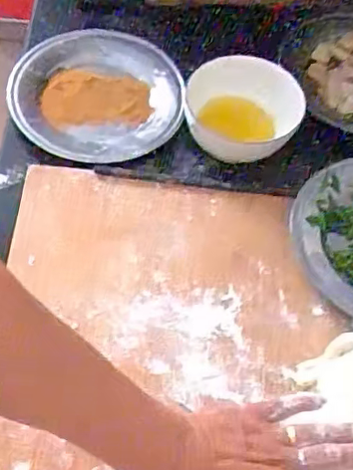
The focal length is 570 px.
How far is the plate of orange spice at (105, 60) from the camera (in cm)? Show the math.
Opposite edges: (5, 96), (185, 96)
True span ≈ 22.0 cm
Span in pixels = 185 - 5 = 180 px
Depth = focal length × true span / span in pixels = 570 × 22.0 / 180 = 69.7 cm
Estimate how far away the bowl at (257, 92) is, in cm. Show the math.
Opposite edges: (183, 109), (306, 109)
True span ≈ 13.9 cm
Span in pixels = 306 - 183 = 123 px
Depth = focal length × true span / span in pixels = 570 × 13.9 / 123 = 64.4 cm
